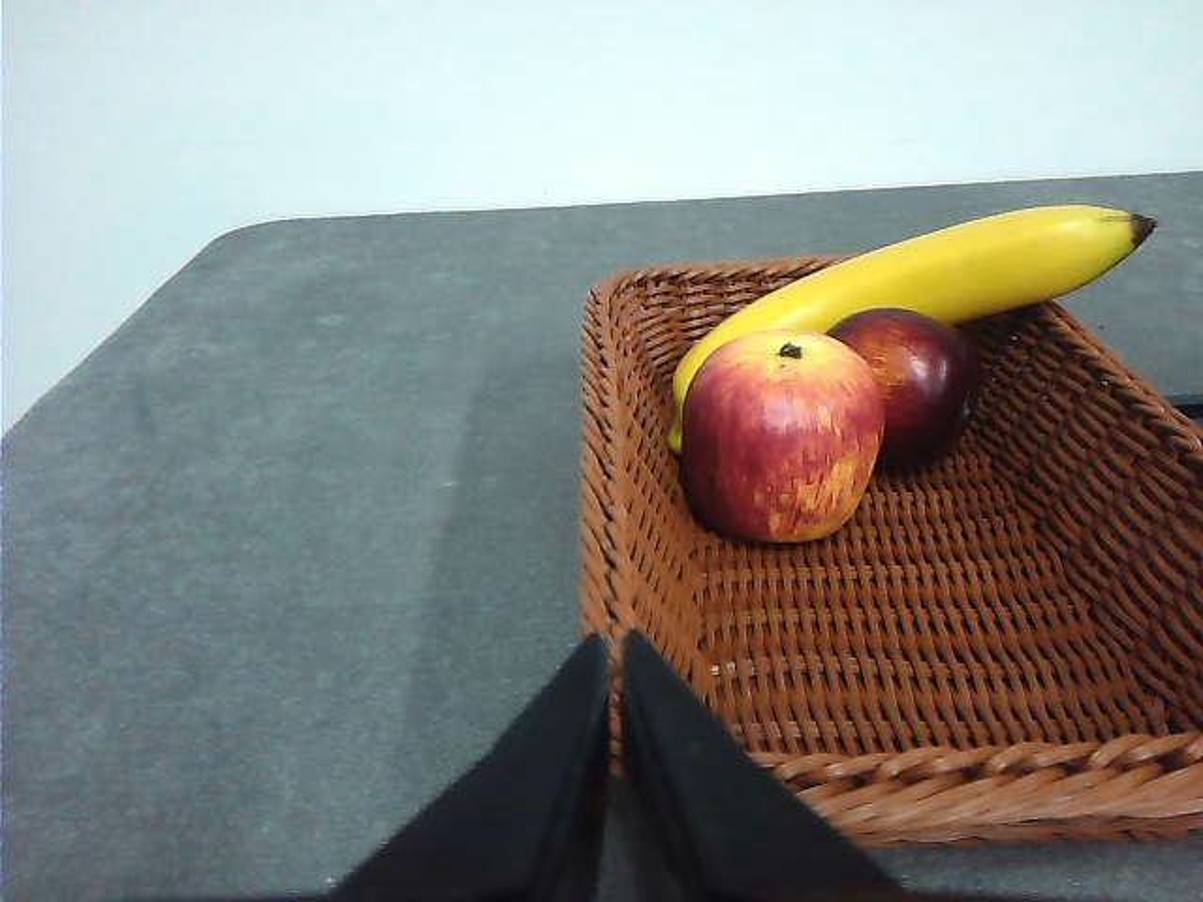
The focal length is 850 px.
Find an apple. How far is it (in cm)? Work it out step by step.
Pixel: (782, 421)
Opposite edges: (781, 331), (781, 542)
Apparent size = 542 - 331 = 211 px
Actual size ≈ 7.3 cm
Depth = focal length × actual size / apparent size = 850 × 7.3 / 211 = 29.4 cm
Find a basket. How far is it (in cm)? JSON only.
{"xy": [970, 666], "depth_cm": 26.5}
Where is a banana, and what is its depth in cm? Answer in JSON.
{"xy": [991, 264], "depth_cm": 33.7}
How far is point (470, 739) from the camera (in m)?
0.259
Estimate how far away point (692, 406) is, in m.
0.298
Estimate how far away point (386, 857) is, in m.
0.071
